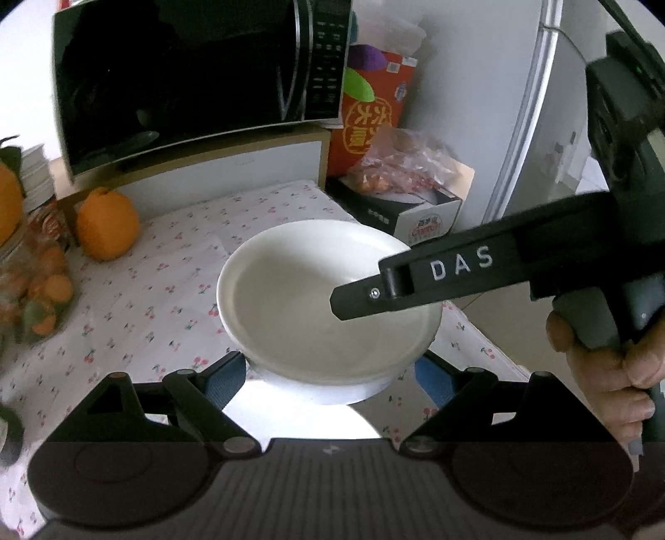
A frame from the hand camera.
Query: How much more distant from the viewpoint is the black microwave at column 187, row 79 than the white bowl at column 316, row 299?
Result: About 132 mm.
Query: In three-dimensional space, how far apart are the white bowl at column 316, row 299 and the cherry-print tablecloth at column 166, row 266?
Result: About 264 mm.
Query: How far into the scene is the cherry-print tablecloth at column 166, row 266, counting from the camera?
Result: About 353 mm.
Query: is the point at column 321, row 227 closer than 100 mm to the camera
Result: No.
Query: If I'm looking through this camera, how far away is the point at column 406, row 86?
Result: About 664 mm.
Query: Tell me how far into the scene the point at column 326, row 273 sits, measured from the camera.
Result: About 192 mm.
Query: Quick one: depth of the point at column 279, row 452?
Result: About 57 mm.
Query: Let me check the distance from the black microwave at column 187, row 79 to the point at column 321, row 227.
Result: About 327 mm.
